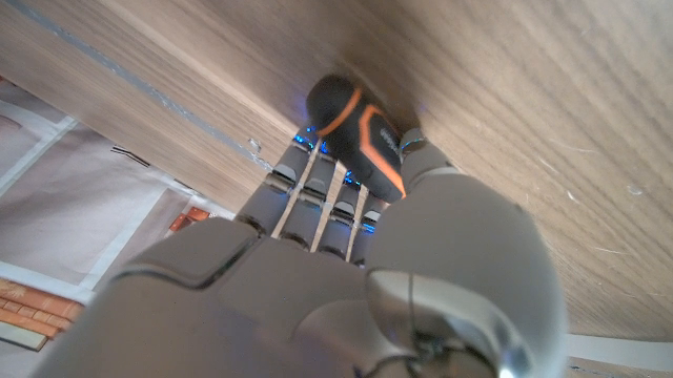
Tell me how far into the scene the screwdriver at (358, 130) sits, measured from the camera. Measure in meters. around 0.104 metres
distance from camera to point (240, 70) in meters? around 0.127 metres
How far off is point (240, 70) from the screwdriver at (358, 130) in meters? around 0.075 metres
